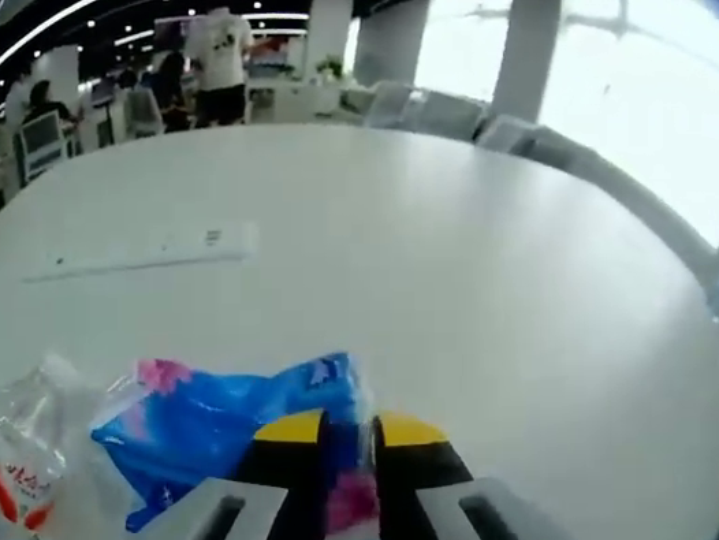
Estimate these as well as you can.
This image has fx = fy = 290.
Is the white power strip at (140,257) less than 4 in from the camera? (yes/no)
No.
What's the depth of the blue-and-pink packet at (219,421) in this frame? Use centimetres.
10.1 cm.
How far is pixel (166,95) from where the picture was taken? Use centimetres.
156.1 cm.
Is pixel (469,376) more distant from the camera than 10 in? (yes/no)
No.
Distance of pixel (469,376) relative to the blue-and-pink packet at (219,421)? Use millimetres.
152 mm.
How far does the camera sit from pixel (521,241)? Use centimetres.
34.4 cm.
